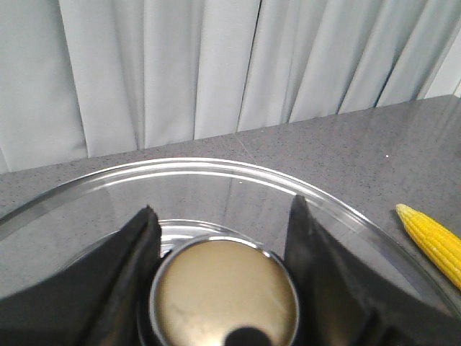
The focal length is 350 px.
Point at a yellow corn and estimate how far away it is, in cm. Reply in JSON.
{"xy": [436, 241], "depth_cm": 49.7}
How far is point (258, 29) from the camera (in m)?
0.584
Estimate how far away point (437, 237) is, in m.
0.499
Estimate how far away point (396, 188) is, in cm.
63.4
